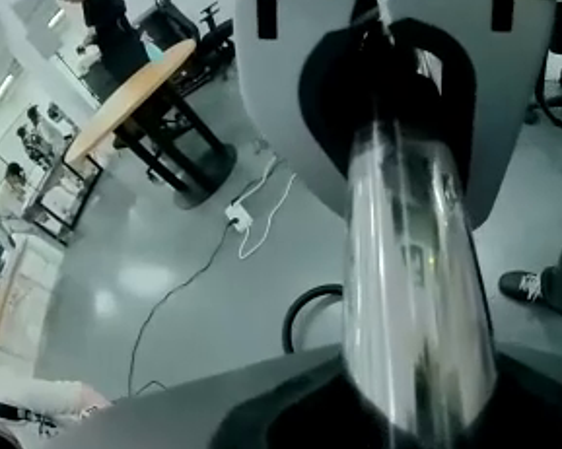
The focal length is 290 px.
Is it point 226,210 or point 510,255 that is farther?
point 226,210

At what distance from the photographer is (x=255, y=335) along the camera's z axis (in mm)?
1287

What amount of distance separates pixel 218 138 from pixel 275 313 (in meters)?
1.671

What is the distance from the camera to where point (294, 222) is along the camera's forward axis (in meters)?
1.491

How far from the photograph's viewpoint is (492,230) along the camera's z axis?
0.879m

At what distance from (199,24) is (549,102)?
3.980 metres

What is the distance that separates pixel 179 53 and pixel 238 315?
140.2 centimetres

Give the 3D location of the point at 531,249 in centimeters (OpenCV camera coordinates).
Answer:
(83.1, 10.9, 75.4)

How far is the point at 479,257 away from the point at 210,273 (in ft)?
4.291

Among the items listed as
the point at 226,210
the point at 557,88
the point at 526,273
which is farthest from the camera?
the point at 226,210

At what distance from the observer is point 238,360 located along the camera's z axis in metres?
1.275

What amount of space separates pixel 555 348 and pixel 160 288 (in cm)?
195.2

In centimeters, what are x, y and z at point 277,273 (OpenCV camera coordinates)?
(-2.2, 21.7, 138.9)

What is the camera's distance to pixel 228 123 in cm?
257.5

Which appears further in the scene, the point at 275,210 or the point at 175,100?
the point at 175,100

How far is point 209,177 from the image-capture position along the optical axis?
2.036m

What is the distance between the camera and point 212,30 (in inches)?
130.75

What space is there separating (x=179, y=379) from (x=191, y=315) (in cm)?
31.0

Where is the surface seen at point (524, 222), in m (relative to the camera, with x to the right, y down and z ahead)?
(0.853, 0.008, 0.812)

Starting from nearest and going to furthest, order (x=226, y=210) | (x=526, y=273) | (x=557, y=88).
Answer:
(x=526, y=273) → (x=557, y=88) → (x=226, y=210)

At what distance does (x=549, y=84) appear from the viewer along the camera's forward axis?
0.999 metres

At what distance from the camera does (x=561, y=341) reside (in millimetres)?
580
